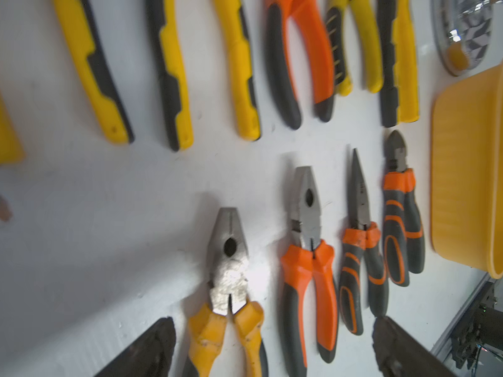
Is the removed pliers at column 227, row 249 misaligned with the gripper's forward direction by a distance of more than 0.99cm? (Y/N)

Y

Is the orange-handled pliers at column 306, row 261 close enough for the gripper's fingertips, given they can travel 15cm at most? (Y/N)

Y

